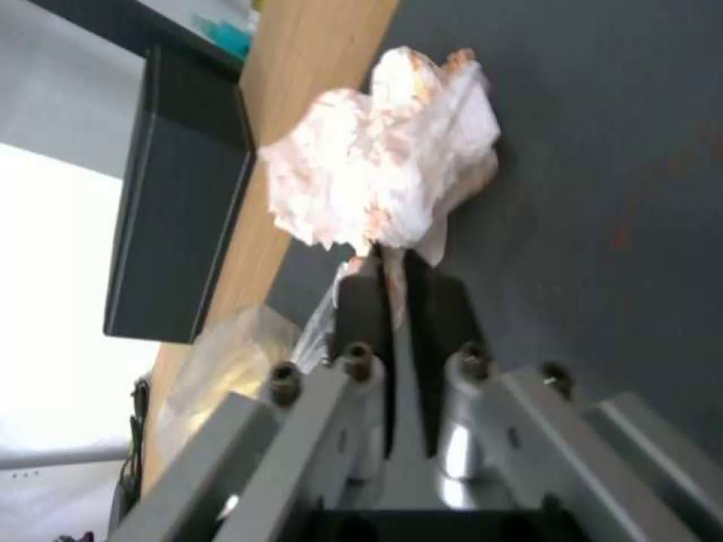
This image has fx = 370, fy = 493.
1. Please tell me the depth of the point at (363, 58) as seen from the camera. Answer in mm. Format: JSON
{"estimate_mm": 222}
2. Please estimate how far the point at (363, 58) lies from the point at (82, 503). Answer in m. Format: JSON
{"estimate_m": 0.925}
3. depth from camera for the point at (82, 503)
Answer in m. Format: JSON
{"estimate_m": 0.762}
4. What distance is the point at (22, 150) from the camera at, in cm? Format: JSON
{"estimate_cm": 41.2}
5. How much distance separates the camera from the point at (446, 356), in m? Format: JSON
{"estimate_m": 0.094}
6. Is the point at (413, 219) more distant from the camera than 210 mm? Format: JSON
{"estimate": false}
